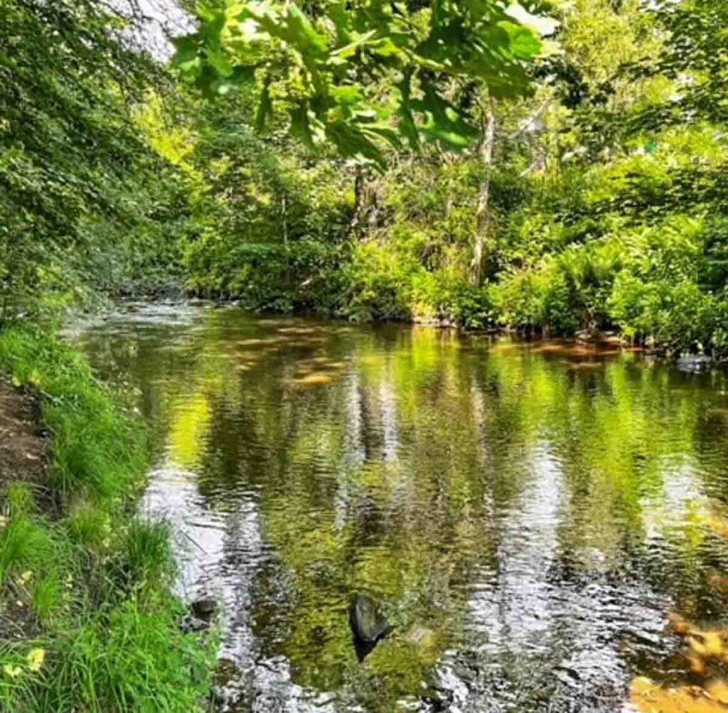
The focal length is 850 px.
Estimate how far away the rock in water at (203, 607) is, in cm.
456.6
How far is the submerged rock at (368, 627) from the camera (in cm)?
441.4
